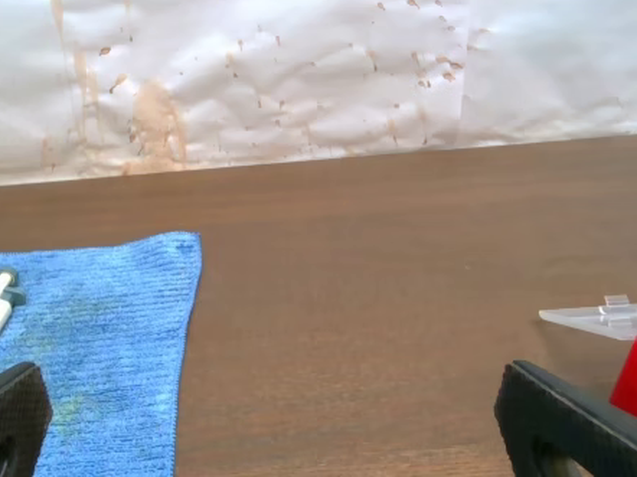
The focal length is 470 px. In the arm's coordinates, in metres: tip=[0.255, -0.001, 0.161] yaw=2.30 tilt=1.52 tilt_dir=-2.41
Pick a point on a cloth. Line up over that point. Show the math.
Cloth: pixel (111, 335)
Where the gripper would land: below the picture
Offset right in the picture ≈ -0.137 m
Offset up in the picture ≈ 0.191 m
Picture right, in the arm's axes = (cos(yaw), sin(yaw)) = (cos(2.30), sin(2.30)) = (-0.666, 0.746)
Picture up, in the arm's axes = (-sin(yaw), cos(yaw)) = (-0.746, -0.666)
Move = offset right · picture right + offset up · picture up = -0.137 · (-0.666, 0.746) + 0.191 · (-0.746, -0.666) = (-0.051, -0.229) m
New position = tip + move = (0.255, -0.001) + (-0.051, -0.229) = (0.204, -0.230) m
Distance to move = √((-0.051)² + (-0.229)²) = 0.235 m
Already lined up (within 0.02 m)? 0.235 ≥ 0.02, so no
